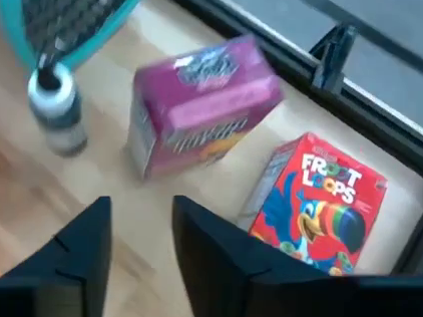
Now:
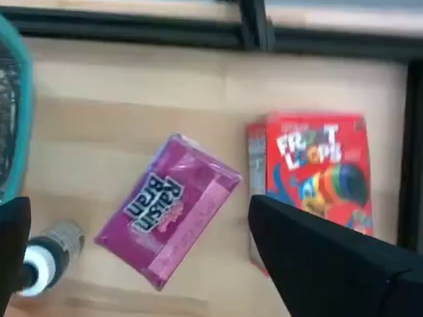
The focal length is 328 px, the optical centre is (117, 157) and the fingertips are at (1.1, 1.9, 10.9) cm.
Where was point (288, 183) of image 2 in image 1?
[295, 192]
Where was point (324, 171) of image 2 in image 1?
[331, 202]
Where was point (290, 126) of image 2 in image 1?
[321, 151]
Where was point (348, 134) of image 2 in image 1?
[366, 187]
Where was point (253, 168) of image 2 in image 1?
[267, 175]
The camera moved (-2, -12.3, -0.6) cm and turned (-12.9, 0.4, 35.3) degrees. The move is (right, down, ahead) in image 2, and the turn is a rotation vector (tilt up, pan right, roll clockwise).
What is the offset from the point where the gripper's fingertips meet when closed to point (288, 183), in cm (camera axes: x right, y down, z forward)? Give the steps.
In image 1: (295, 192)
Lens distortion: small
Corrected for the turn = (295, 192) rotated by (12.9, -0.4, -35.3) degrees = (263, 10)
Disparity in y = 10 - 183 = -173 px
Pixels from centre = 10 - 157 = -147 px
Depth = (focal length * move down - pixels from centre * move ahead) / disparity = (328 * (-12.3) - (-147) * (-0.6)) / (-173) = (-4034.4 - 88.2) / (-173) = -4122.6 / (-173) = 23.8 cm
Right of the camera = (x - centre x) * depth / focal length = (288 - 117) * 23.8 / 328 = 12.4 cm
Down from the camera = (y - centre y) * depth / focal length = (183 - 157) * 23.8 / 328 = 1.9 cm
From the fingertips = (right, down, depth) - fingertips = (12.4, 1.9, 23.8) - (1.1, 1.9, 10.9) = (11.3, 0.0, 12.9) cm
Would closing now pinch that exact spot? no
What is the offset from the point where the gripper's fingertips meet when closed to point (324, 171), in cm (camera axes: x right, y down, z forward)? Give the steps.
In image 1: (331, 202)
Lens distortion: small
Corrected for the turn = (331, 202) rotated by (12.9, -0.4, -35.3) degrees = (300, -4)
Disparity in y = -4 - 171 = -175 px
Pixels from centre = -4 - 157 = -161 px
Depth = (focal length * move down - pixels from centre * move ahead) / disparity = (328 * (-12.3) - (-161) * (-0.6)) / (-175) = (-4034.4 - 96.6) / (-175) = -4131 / (-175) = 23.6 cm
Right of the camera ~ 15.1 cm
Down from the camera ~ 1.0 cm
From the fingertips = (right, down, depth) - fingertips = (15.1, 1.0, 23.6) - (1.1, 1.9, 10.9) = (14.0, -0.9, 12.7) cm
Would closing now pinch that exact spot? no
